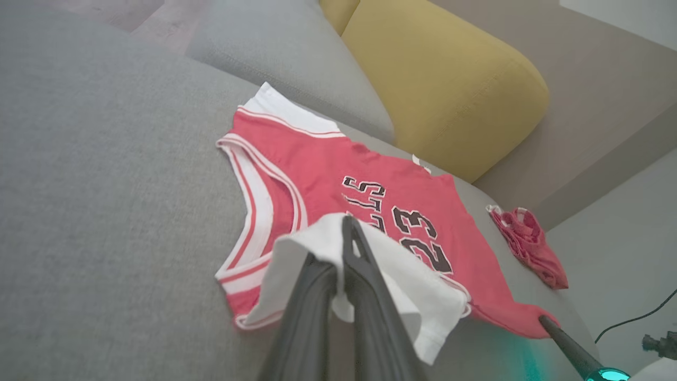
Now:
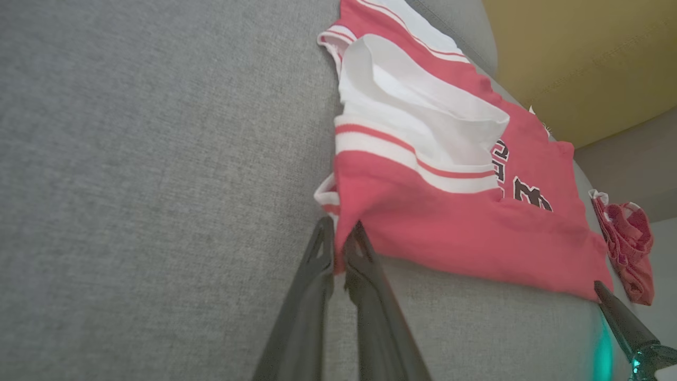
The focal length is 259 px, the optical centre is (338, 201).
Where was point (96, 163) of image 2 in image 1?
[60, 239]
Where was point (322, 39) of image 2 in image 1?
[219, 143]
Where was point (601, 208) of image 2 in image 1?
[498, 218]
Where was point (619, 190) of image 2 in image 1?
[522, 201]
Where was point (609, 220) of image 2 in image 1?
[507, 225]
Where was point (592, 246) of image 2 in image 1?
[481, 246]
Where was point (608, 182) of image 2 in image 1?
[513, 197]
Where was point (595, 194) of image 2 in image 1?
[490, 208]
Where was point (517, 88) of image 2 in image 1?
[414, 142]
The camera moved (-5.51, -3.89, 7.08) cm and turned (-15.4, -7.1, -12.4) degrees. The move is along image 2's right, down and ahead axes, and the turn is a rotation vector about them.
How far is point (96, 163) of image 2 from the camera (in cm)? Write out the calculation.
Same point in image 1: (60, 239)
Lens distortion: too large to triangulate
Estimated depth ≈ 9.0 cm
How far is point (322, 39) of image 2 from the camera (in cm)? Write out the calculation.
Same point in image 1: (219, 143)
Lens distortion: small
With the camera's turn undone = (219, 143) rotated by (15.4, 7.1, 12.4) degrees = (268, 45)
Disparity in x = 268 − 322 = -54 px
Pixels from centre = 268 − 338 = -70 px
Depth = (focal length × move right − pixels from centre × move ahead) / disparity = (259 × (-5.51) − (-70) × 7.08) / (-54) = (-1427.09 − (-495.6)) / (-54) = -931.49 / (-54) = 17.2 cm
